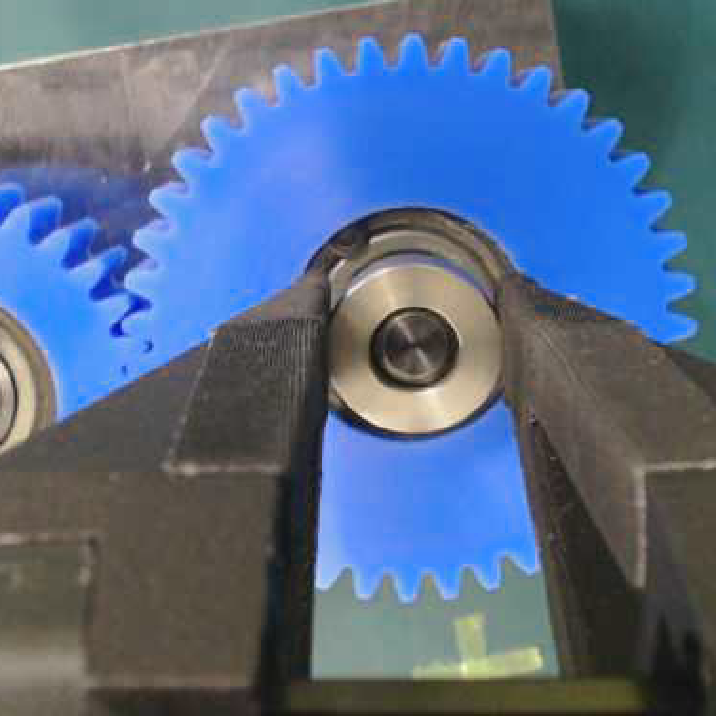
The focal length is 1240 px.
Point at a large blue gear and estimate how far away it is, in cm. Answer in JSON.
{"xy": [543, 162], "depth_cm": 17.4}
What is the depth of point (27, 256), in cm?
17.5
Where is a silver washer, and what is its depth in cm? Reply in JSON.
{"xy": [417, 347], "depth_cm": 15.2}
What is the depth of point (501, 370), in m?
0.153
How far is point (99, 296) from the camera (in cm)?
17.9
